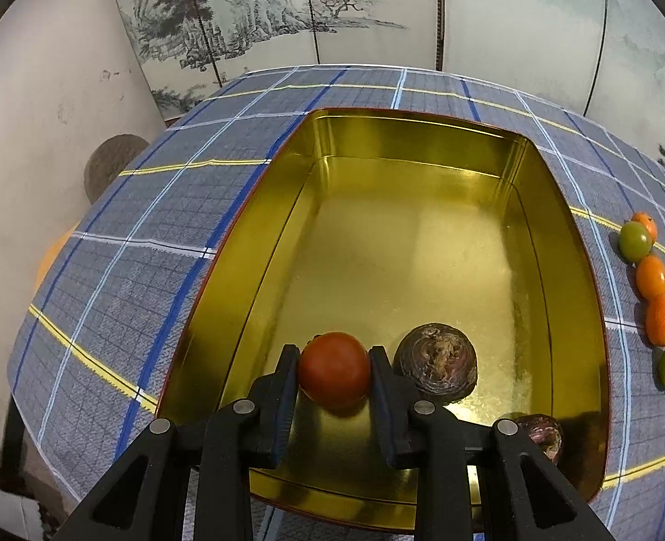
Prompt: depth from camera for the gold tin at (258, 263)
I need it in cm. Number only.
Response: 15.6

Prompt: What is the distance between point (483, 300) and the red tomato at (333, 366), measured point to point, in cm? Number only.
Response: 10.0

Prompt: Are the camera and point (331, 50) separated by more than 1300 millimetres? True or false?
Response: False.

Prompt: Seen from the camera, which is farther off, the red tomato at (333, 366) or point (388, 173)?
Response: point (388, 173)

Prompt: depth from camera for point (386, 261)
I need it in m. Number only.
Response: 0.166

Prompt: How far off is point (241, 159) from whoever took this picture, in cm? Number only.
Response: 25.4

